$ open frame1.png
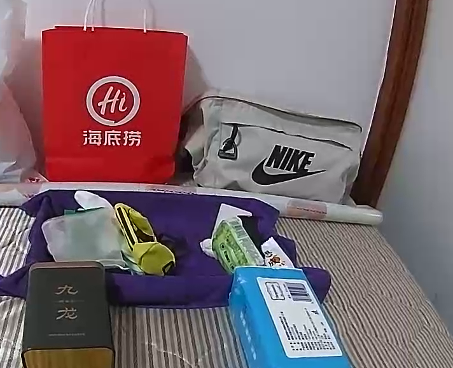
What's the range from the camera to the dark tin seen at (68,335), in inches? 11.3 in
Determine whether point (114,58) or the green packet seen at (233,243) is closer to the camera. The green packet seen at (233,243)
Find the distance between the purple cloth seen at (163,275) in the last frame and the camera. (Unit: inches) 18.0 in
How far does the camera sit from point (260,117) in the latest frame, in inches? 27.5 in
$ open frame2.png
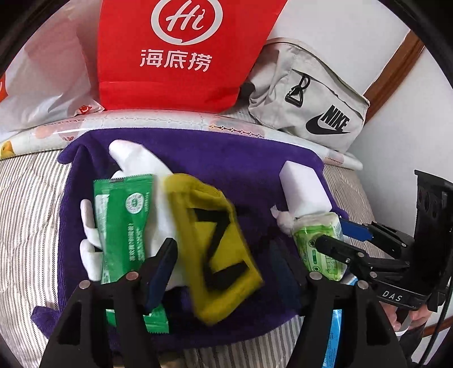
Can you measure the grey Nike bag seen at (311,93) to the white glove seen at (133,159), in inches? 11.7 in
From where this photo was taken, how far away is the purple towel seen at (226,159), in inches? 8.5 in
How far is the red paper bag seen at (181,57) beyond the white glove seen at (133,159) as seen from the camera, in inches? 1.6 in
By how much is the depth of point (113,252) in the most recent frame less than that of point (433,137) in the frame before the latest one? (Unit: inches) 26.3 in
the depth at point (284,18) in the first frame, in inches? 29.7 in
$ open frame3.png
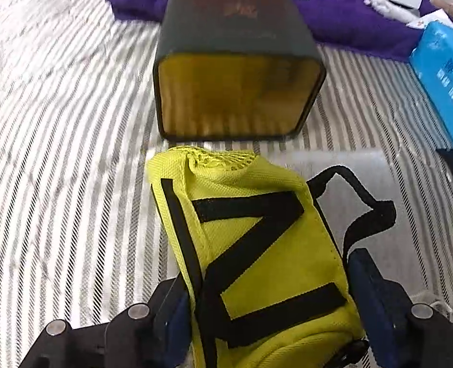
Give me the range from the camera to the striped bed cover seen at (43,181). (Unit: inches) 5.9 in
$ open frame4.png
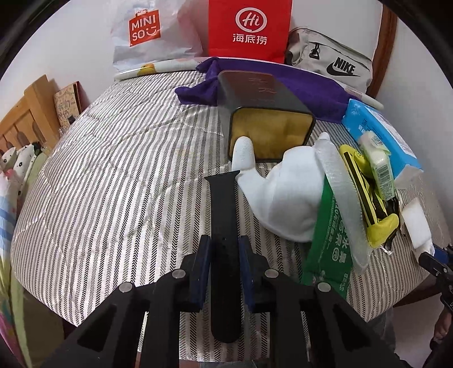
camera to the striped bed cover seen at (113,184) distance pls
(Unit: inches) 6.0 in
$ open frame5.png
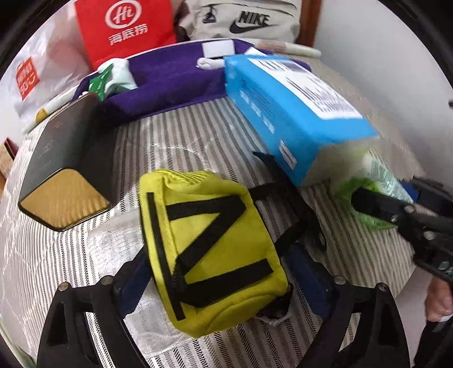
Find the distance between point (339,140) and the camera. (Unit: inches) 3.5 in
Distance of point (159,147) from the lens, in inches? 6.3 in
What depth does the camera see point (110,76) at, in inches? 7.1 in
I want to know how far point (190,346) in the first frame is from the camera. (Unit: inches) 15.3 in
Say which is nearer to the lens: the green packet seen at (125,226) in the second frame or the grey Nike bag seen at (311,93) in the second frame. The green packet
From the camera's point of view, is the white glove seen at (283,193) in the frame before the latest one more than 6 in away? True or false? False
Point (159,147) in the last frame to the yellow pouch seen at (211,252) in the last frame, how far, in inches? 4.6 in
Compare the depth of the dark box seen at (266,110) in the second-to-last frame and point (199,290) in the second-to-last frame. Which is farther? The dark box seen at (266,110) in the second-to-last frame
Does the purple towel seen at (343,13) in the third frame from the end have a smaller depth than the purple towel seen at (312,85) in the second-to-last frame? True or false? True
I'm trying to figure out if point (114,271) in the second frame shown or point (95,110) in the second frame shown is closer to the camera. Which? Point (114,271) in the second frame shown
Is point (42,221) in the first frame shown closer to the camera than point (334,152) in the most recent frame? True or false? False
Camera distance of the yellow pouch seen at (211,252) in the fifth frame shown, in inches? 3.7 in
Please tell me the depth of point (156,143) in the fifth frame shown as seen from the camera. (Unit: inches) 6.4 in
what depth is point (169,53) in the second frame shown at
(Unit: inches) 6.3 in
